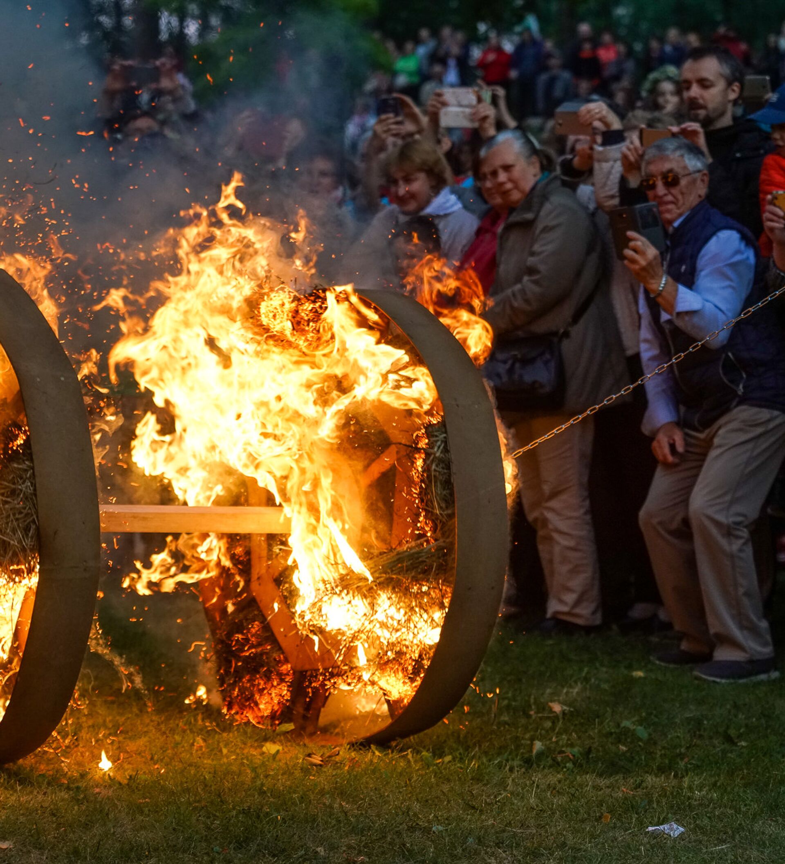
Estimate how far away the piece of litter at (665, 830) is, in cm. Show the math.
Opposite edges: (649, 826), (682, 834)
Real size: about 10.8 cm
Size in the image = sqrt((682 - 649)^2 + (834 - 826)^2) = 34 px
Focal length: about 2360 px
Distance = focal length * real size / size in the image = 2360 * 10.8 / 34 = 749.6 cm
